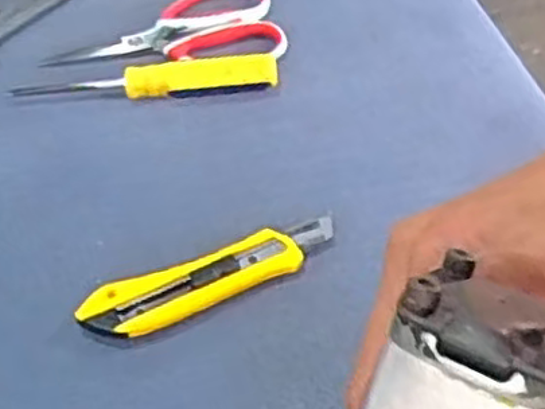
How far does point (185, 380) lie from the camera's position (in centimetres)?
50.1

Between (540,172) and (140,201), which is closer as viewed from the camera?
(540,172)

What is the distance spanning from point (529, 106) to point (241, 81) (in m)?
0.23

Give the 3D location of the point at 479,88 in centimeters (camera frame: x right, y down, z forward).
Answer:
(16.6, -9.3, 67.2)

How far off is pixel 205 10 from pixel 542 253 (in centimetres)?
50.6

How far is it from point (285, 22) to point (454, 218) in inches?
18.69

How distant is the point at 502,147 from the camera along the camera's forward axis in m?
0.63

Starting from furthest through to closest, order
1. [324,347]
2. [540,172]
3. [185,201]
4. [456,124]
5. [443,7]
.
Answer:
[443,7] → [456,124] → [185,201] → [324,347] → [540,172]

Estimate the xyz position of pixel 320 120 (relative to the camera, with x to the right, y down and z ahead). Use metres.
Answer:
(0.037, -0.064, 0.640)

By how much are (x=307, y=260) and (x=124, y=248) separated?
11.9cm

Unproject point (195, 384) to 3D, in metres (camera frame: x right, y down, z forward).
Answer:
(-0.044, 0.103, 0.500)

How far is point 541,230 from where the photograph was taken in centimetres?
24.6

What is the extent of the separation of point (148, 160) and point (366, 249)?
17.2 centimetres

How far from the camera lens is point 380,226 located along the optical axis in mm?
575

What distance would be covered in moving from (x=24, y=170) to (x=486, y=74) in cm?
36.7

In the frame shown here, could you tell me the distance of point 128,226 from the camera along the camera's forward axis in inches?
22.59

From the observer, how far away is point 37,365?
50.9 cm

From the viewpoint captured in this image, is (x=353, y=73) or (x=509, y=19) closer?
(x=353, y=73)

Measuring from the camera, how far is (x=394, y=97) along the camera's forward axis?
66.6 cm

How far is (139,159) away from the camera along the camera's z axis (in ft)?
2.02

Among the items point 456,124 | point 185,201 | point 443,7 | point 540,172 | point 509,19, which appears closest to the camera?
point 540,172

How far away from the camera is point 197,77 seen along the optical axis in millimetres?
632

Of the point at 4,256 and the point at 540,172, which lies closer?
the point at 540,172
